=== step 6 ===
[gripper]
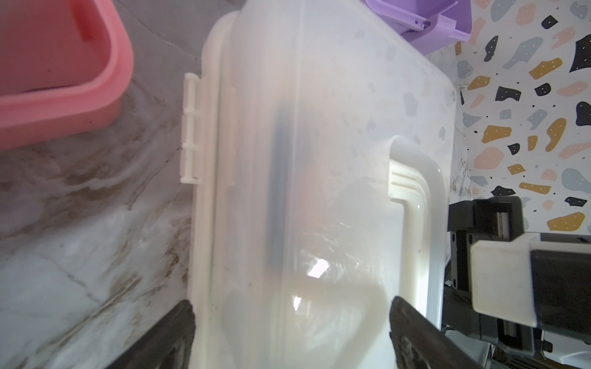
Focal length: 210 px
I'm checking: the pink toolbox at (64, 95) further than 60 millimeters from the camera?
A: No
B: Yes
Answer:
B
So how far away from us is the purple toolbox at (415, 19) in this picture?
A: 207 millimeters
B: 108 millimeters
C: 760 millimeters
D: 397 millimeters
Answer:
A
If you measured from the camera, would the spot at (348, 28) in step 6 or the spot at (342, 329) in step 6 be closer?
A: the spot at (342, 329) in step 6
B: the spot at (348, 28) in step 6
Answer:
B
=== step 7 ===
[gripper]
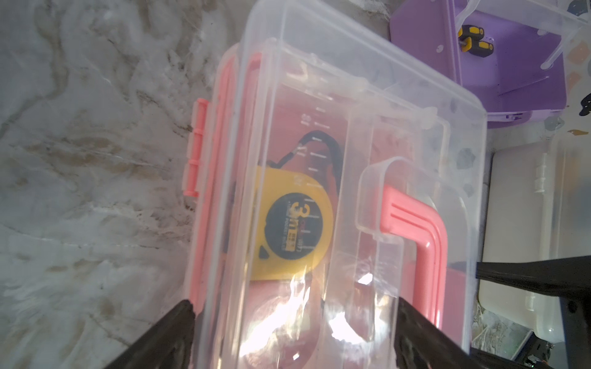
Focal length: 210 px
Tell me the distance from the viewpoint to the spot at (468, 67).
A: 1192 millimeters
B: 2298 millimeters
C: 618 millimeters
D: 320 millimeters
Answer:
D
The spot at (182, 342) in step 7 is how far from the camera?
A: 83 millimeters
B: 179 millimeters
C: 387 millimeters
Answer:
A
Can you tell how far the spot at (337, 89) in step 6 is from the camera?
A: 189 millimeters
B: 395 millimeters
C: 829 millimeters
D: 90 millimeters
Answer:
D
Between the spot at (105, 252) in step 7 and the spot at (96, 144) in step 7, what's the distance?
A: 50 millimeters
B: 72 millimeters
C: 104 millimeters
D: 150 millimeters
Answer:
B
